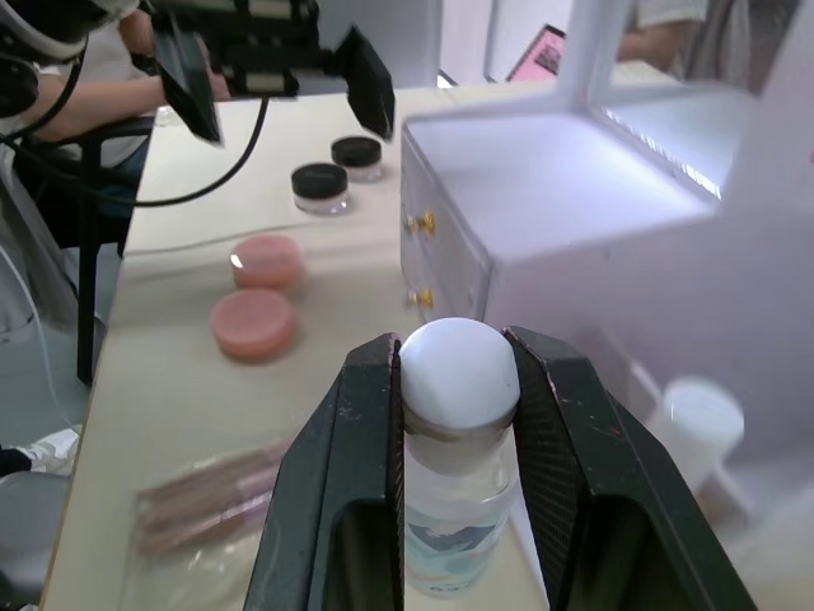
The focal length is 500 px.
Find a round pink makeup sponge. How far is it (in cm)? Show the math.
Position in the image: (252, 323)
Opposite edges: (211, 325), (294, 325)
Span in the image = 294 - 211 = 83 px
Real span ≈ 5.5 cm
Depth = focal length * real span / span in the image = 500 * 5.5 / 83 = 33.1 cm
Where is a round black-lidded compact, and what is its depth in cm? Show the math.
Position in the image: (318, 183)
Opposite edges: (293, 189), (347, 189)
Span in the image = 347 - 293 = 54 px
Real span ≈ 5.0 cm
Depth = focal length * real span / span in the image = 500 * 5.0 / 54 = 46.3 cm
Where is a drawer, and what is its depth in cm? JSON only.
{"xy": [434, 229], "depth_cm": 28.1}
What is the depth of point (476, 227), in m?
0.232
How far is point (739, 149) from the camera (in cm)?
21.5
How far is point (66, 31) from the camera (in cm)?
29.0
